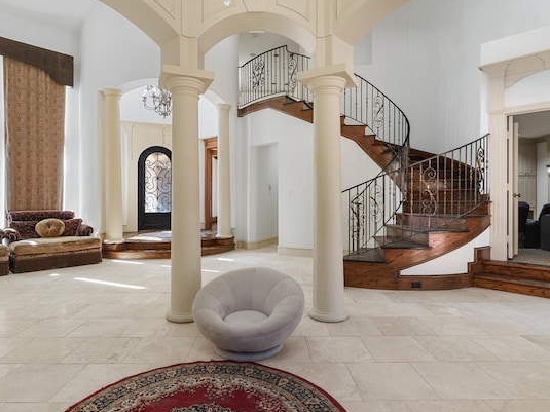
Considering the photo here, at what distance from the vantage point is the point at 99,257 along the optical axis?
677 cm

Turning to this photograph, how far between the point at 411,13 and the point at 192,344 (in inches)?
355

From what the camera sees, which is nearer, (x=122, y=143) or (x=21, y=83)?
(x=21, y=83)

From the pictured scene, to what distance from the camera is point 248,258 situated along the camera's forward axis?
24.4 feet

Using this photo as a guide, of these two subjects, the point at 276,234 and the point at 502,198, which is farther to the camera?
the point at 276,234

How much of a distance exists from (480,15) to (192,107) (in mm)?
5935

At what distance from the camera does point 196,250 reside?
3.56 meters

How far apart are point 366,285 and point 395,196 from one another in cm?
232

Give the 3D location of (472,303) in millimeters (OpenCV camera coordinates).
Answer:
(2453, 1215, 4214)

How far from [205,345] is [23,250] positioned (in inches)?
193

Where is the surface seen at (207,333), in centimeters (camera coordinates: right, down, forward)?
(-53, 99, 259)

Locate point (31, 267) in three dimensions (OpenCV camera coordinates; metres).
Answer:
(-4.38, 1.11, 5.97)

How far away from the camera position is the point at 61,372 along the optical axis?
248 cm

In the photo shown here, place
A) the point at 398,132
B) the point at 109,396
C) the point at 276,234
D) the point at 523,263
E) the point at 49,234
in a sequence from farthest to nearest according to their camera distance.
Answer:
the point at 276,234 → the point at 398,132 → the point at 49,234 → the point at 523,263 → the point at 109,396

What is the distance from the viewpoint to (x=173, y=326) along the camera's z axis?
133 inches

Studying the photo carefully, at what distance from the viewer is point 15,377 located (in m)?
2.40

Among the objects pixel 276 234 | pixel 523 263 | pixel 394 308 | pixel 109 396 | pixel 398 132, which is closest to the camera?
pixel 109 396

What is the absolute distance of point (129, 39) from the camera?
7.46 metres

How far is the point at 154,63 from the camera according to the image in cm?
748

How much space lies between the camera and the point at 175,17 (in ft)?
10.9

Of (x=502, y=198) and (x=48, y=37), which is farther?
(x=48, y=37)

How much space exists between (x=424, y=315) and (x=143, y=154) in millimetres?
8914

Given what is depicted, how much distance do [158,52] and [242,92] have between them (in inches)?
115
